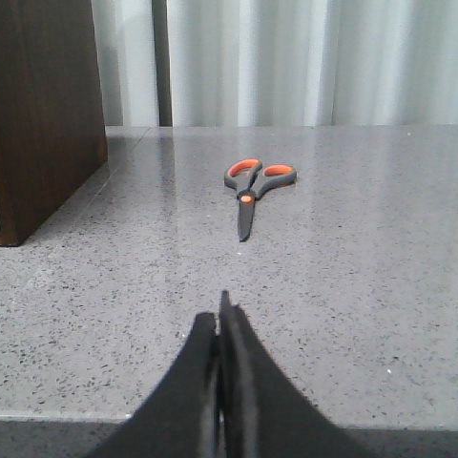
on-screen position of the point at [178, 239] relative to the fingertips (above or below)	Above
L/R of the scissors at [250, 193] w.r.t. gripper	Right
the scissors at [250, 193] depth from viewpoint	0.48 m
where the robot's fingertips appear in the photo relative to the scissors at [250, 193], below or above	Below
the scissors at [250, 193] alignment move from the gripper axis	Right: 0.03 m, then down: 0.07 m
